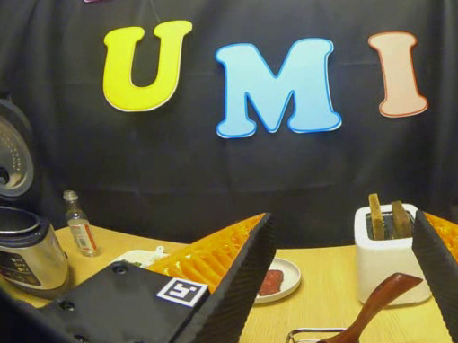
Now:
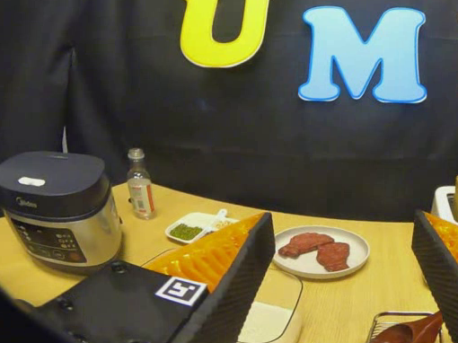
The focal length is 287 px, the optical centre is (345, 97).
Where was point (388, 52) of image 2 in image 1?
[299, 83]
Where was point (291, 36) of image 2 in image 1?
[205, 76]
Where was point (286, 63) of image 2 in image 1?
[203, 103]
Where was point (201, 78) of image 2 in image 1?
[125, 122]
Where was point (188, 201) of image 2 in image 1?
[126, 240]
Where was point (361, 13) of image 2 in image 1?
[271, 47]
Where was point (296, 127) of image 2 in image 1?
[219, 165]
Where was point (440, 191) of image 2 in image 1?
[359, 213]
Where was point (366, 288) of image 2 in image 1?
[301, 309]
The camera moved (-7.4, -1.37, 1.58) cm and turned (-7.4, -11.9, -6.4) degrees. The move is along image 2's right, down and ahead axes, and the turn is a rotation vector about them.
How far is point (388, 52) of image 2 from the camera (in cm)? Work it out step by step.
Match in image 1: (299, 83)
Lens distortion: too large to triangulate
Depth by eye ≈ 79.9 cm
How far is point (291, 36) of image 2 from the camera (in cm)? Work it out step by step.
Match in image 1: (205, 76)
Lens distortion: too large to triangulate
Depth by eye ≈ 78.6 cm
